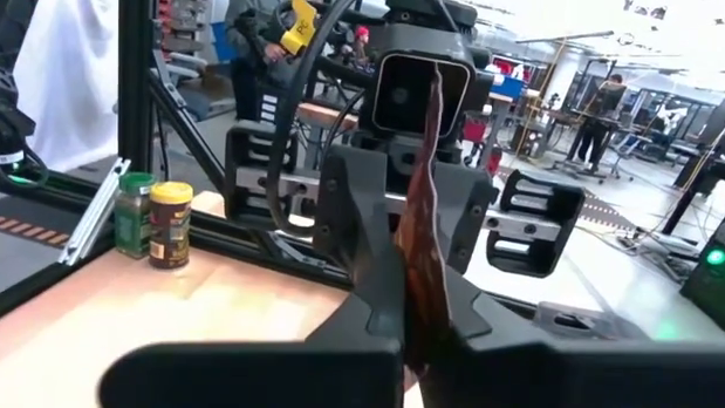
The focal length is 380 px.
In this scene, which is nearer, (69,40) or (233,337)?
(233,337)

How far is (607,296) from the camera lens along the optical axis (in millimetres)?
2621

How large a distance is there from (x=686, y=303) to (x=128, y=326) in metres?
3.613

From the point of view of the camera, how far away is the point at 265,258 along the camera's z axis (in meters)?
0.556

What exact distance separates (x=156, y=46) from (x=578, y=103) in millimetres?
5239

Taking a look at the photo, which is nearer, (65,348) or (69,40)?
(65,348)

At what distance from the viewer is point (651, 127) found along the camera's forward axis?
179.14 inches

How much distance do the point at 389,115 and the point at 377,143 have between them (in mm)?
16

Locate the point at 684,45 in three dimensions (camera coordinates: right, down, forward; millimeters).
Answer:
(3618, -1782, 4204)

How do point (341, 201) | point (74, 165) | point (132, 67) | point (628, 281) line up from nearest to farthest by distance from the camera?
point (341, 201)
point (132, 67)
point (74, 165)
point (628, 281)

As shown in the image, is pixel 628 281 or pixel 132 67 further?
pixel 628 281

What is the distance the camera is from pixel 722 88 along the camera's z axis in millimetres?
4238

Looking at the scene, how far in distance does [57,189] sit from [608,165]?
555.4cm

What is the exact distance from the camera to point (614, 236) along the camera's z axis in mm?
3594

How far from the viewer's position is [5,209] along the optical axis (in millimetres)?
539

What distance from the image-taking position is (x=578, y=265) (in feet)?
9.779

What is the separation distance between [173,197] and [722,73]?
19.042 ft

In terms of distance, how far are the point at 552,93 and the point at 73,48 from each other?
4827mm

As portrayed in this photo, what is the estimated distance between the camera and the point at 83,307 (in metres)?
0.408

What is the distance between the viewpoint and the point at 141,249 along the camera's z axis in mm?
498

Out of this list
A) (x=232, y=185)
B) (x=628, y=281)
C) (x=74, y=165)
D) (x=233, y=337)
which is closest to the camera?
(x=232, y=185)

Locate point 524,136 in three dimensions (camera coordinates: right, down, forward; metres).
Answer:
(2.083, -0.870, 4.855)

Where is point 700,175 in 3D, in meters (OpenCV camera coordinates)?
(2.895, -0.246, 3.215)
